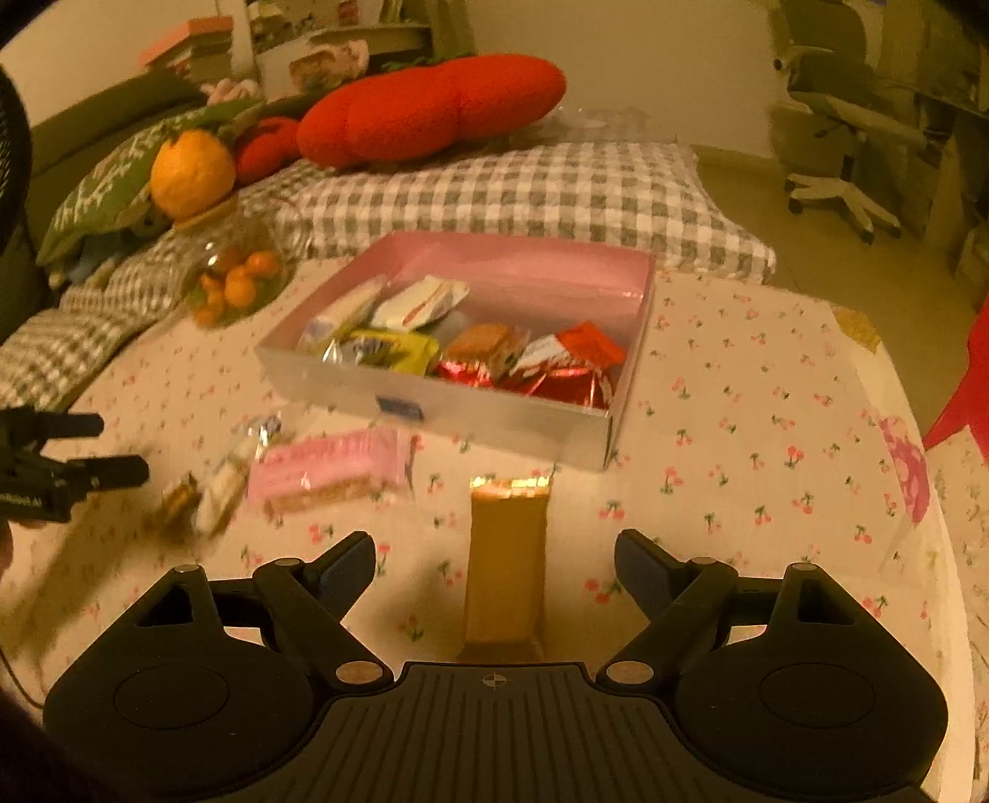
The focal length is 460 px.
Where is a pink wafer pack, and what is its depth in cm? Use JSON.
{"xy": [303, 475], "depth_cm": 23.7}
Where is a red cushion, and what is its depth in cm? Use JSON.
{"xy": [413, 112], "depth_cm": 41.5}
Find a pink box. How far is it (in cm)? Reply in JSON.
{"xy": [547, 285], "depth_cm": 39.4}
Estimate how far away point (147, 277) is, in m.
0.471
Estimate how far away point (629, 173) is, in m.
0.421
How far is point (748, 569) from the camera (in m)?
0.198
